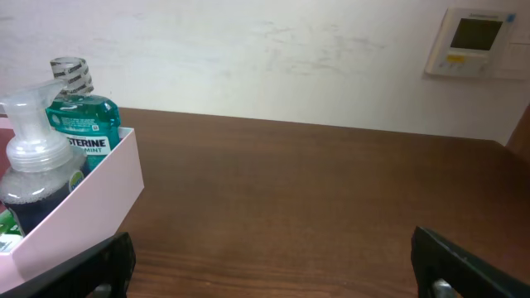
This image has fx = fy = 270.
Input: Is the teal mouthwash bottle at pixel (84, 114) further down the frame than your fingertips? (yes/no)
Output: No.
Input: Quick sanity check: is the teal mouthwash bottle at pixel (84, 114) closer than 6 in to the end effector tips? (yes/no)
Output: No.
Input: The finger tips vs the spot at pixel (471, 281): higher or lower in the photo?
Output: Higher.
